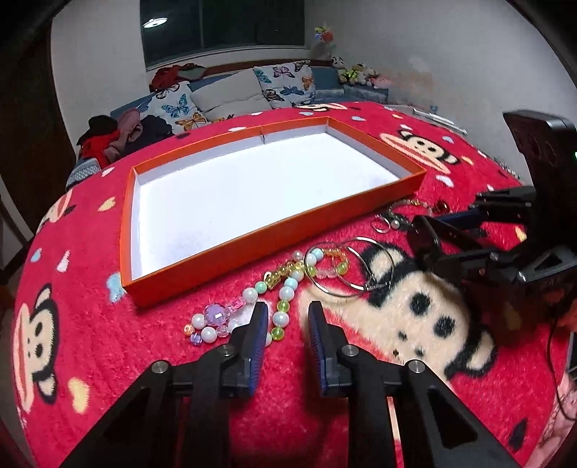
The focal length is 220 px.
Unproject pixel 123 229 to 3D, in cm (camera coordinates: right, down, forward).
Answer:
(-13.6, -1.8, 14.5)

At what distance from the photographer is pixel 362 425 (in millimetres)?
44

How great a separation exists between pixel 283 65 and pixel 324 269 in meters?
2.106

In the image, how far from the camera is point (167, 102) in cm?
114.8

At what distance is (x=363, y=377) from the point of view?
0.063 metres

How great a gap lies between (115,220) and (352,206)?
0.843 feet

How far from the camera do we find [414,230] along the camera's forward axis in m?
0.163

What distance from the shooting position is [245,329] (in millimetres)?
93

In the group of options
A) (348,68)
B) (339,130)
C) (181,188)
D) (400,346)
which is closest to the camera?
(400,346)

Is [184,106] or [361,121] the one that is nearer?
[361,121]

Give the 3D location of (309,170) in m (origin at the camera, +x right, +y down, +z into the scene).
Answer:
(0.024, -0.092, 0.244)

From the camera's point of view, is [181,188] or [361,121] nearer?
[181,188]

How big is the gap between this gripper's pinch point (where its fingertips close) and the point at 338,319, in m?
0.032

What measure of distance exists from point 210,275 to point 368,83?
96.31 inches

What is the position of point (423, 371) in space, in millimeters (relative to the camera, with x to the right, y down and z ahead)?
(49, 44, 61)

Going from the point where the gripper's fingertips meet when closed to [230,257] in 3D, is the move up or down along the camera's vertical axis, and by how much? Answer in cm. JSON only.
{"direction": "up", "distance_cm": 3.0}

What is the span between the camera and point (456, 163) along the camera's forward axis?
300 millimetres

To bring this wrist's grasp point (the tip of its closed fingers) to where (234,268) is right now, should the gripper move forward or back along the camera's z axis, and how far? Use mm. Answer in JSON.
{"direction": "forward", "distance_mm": 24}

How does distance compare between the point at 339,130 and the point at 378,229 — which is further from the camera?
the point at 339,130

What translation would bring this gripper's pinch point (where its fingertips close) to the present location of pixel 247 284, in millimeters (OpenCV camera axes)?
(-28, -12, 19)

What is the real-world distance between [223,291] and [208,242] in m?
0.047

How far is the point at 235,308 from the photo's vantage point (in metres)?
0.135

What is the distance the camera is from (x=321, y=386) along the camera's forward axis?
69mm

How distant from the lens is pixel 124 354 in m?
0.111

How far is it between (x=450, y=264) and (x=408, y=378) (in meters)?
0.106

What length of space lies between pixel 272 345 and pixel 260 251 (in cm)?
6.6

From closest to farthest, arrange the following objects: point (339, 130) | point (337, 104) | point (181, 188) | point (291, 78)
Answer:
point (181, 188), point (339, 130), point (337, 104), point (291, 78)
